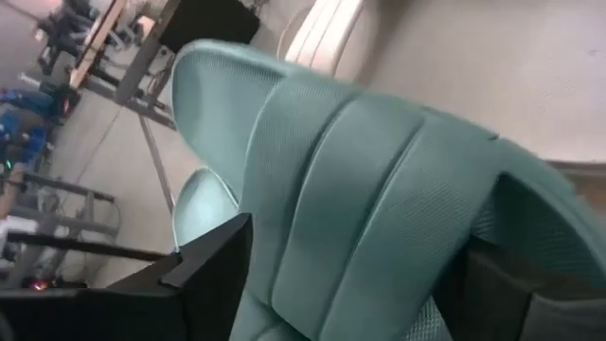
**State whether the ribbed strap @ (380,189) appears left or right of the gripper.
Options: left | right**
right

**How much up or down, in tool terms, separates the jaws' aim from the ribbed strap @ (380,189)?**
Up: 0.020 meters.

